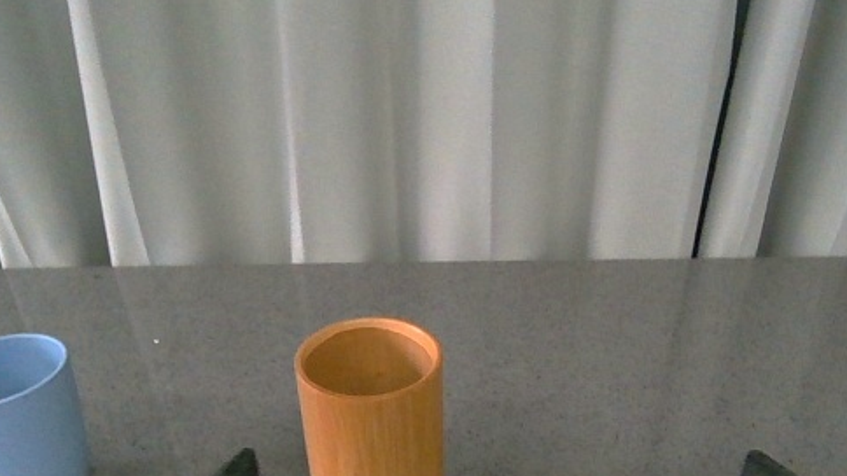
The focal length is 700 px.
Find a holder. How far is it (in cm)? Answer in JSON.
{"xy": [371, 454], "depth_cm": 35.9}
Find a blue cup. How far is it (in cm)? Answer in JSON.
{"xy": [11, 429], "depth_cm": 39.1}
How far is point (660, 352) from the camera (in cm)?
61.1
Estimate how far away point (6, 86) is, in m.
0.658
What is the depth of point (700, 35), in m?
0.657
